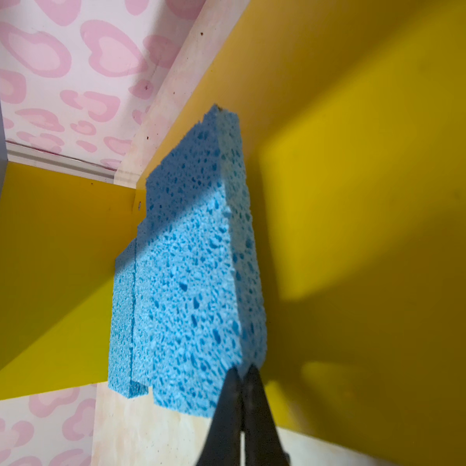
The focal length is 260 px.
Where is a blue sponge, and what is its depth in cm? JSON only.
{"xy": [122, 384], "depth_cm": 21.4}
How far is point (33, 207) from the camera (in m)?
0.255
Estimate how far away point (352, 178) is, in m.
0.086
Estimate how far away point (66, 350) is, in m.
0.242
